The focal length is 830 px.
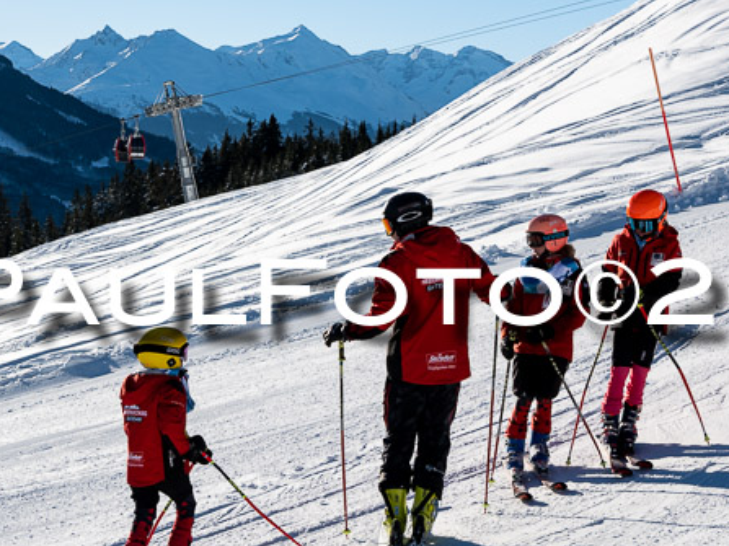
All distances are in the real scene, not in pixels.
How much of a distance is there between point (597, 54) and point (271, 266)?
2048 cm

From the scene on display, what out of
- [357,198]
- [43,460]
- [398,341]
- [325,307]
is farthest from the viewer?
[357,198]

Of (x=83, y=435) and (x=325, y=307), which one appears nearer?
(x=83, y=435)

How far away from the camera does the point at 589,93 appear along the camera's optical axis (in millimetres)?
26217

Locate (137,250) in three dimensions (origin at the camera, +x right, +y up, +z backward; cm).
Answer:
(-633, 65, -2415)

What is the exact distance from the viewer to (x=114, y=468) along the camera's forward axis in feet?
24.8

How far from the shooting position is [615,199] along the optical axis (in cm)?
1488

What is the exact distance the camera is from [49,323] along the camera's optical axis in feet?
49.4

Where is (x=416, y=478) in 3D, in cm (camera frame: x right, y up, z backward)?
(29, -113, -459)

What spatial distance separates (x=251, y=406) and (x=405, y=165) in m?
17.8

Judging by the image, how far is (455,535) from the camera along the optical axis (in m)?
4.88

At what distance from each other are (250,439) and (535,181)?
11987mm

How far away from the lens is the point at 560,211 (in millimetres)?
14779

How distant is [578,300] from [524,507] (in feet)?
4.37

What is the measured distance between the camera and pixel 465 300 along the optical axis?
4.59 m

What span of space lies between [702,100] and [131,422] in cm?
2131

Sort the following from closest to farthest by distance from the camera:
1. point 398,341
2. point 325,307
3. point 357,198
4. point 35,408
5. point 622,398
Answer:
point 398,341
point 622,398
point 35,408
point 325,307
point 357,198

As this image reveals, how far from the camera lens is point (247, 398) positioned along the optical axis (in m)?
8.98

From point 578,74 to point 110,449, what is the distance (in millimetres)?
25180

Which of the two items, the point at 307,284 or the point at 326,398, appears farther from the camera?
the point at 307,284

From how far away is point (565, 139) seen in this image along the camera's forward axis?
2159 cm

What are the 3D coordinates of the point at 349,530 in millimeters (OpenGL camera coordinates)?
(-87, -1627, -5312)

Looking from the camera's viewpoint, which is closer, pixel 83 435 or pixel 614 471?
pixel 614 471
